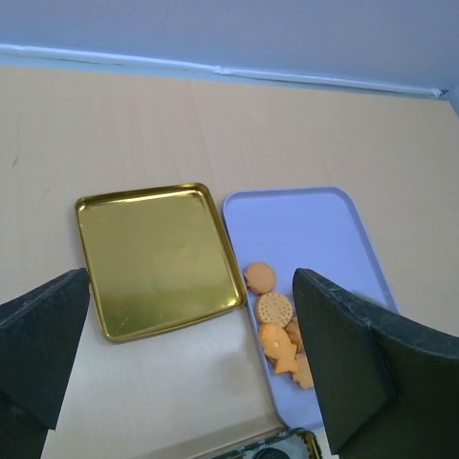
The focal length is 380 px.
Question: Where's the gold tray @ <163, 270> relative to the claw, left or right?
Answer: left

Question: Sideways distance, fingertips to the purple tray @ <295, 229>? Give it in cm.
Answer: right by 13.3 centimetres

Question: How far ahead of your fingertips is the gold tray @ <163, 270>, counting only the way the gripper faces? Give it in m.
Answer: 0.165 metres

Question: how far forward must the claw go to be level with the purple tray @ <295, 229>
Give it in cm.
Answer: 25.7 centimetres

